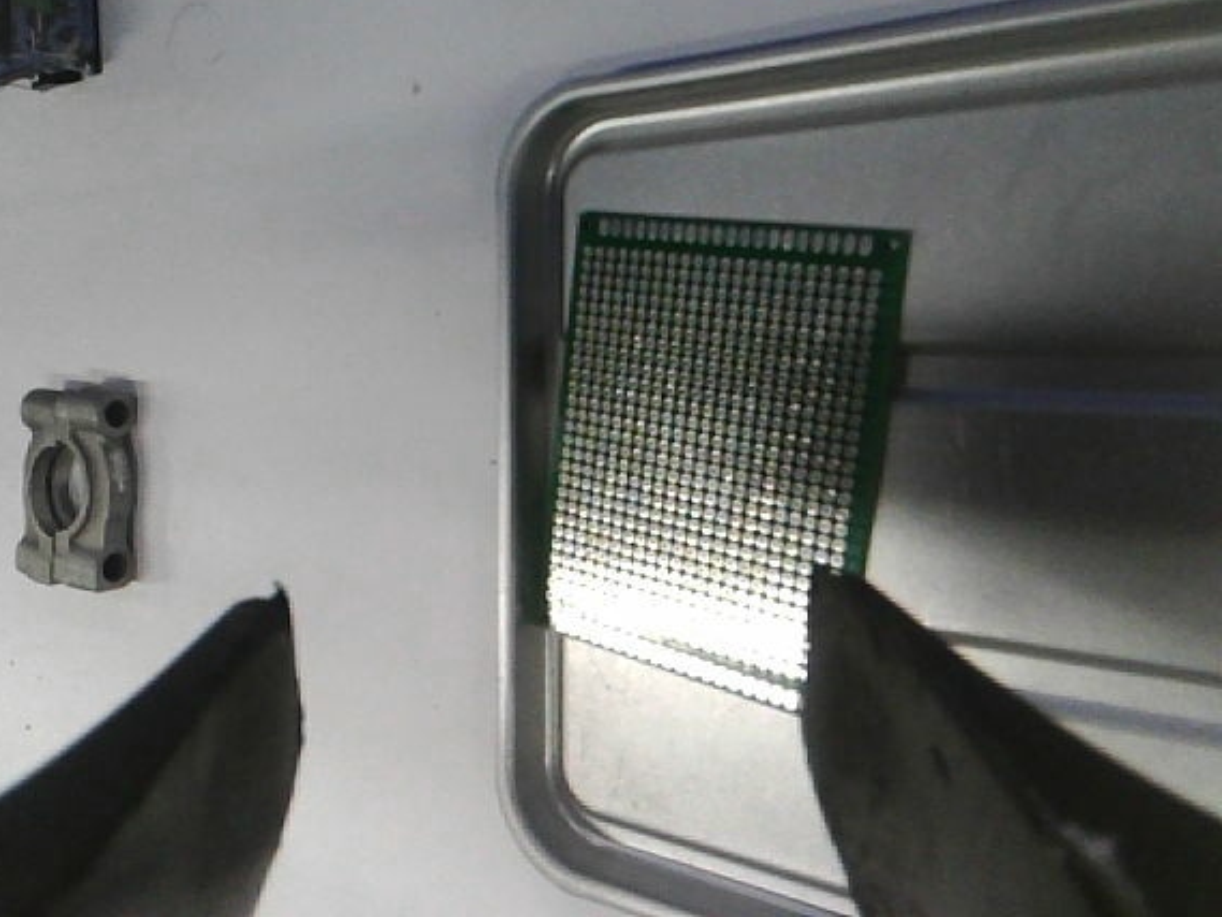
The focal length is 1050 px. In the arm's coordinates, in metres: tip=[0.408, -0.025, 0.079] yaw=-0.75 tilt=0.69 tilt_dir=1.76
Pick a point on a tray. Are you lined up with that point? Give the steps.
Tray: pixel (1038, 134)
Spot straight below the gripper: (791, 574)
Error right in the picture ≈ 0.040 m
Error up in the picture ≈ 0.066 m
Picture right, in the arm's axes = (cos(yaw), sin(yaw)) = (cos(-0.75), sin(-0.75)) = (0.732, -0.682)
Picture up, in the arm's axes = (-sin(yaw), cos(yaw)) = (0.682, 0.732)
Move = error right × picture right + error up × picture up = 0.040 × (0.732, -0.682) + 0.066 × (0.682, 0.732) = (0.074, 0.021) m
New position = tip + move = (0.408, -0.025) + (0.074, 0.021) = (0.482, -0.004) m
Distance to move = √(0.074² + 0.021²) = 0.077 m
Lined up (within 0.02 m)? 0.077 ≥ 0.02, so no
